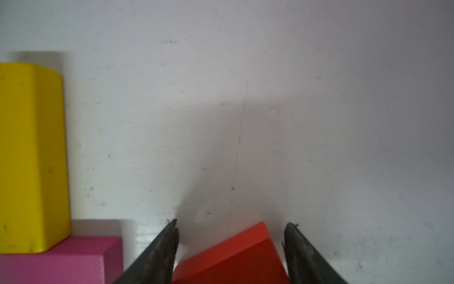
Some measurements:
(1) The gripper tips — how far from the red bar at (235, 255)? Use millimeters.
Solution: 14 millimeters.
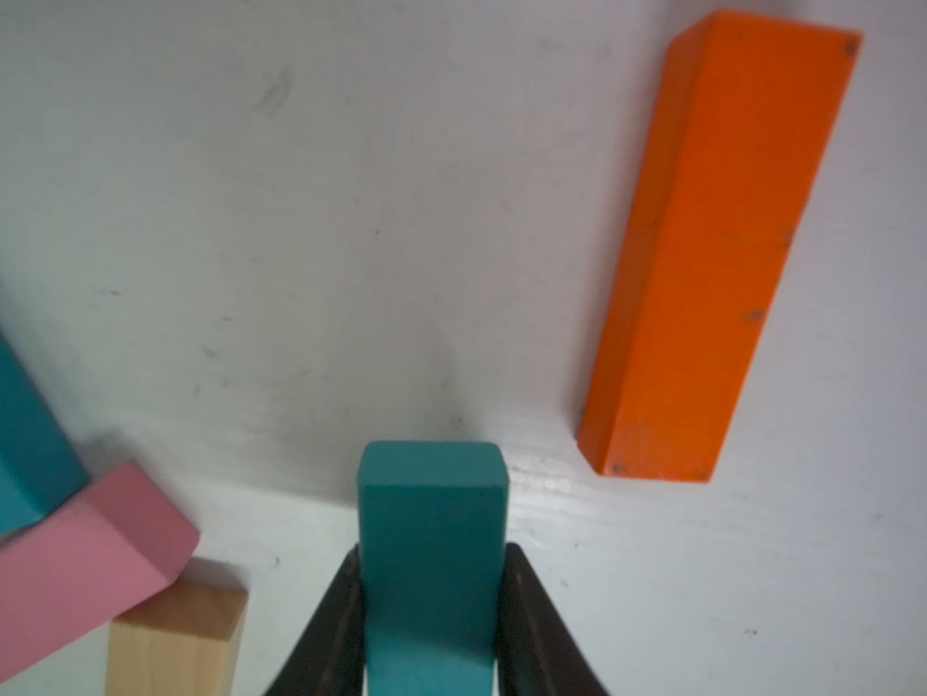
(2) The gripper tips — how far from the short teal block at (430, 530)? Use millimeters.
Solution: 26 millimeters.
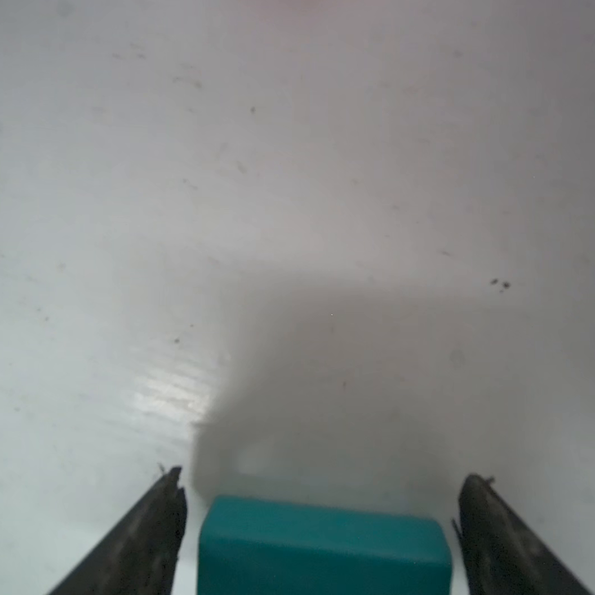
(3) The gripper tips — how far from the short teal block at (325, 559)? Use millimeters.
Solution: 14 millimeters.
